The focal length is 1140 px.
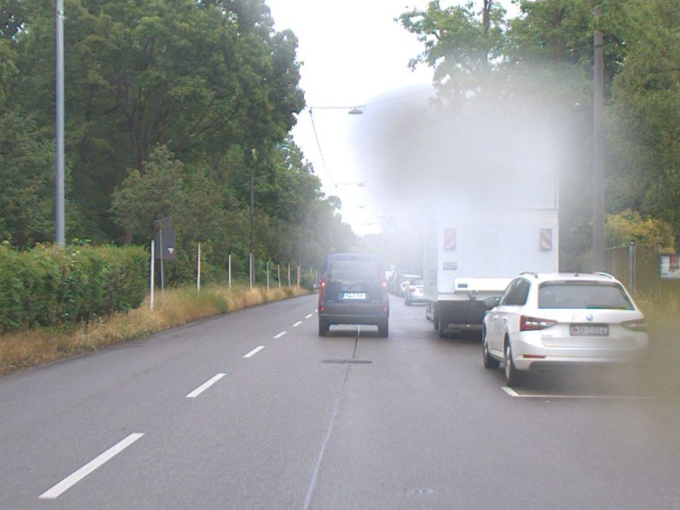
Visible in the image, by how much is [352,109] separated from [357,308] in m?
15.2

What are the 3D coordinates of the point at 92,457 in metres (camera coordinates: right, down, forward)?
(-2.02, 1.57, 9.37)

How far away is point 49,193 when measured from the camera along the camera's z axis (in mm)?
44024

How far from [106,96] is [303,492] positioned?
5033 cm

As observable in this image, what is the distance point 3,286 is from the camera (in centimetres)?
1840

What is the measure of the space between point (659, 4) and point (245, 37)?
23.6 metres

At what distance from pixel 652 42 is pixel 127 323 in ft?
57.4

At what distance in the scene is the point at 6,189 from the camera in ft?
136

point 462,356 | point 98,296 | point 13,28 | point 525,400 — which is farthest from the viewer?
point 13,28

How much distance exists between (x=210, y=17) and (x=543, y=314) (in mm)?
39192

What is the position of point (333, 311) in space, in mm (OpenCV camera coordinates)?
(-133, 1174, 25253)

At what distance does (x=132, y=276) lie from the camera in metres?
27.0

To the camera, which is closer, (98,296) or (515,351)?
(515,351)

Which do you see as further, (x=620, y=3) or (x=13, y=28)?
(x=13, y=28)

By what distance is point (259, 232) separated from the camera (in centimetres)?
5947

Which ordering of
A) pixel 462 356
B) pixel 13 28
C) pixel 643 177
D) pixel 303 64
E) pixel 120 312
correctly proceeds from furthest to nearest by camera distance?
pixel 303 64
pixel 13 28
pixel 643 177
pixel 120 312
pixel 462 356

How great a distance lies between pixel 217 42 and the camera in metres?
51.0

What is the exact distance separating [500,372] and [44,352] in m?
7.87

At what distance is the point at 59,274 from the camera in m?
20.9

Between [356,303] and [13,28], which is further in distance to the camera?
[13,28]

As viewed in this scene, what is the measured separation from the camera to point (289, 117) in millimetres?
58348

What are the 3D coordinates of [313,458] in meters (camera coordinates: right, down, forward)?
(-0.21, 1.58, 9.31)

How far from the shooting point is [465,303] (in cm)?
2740
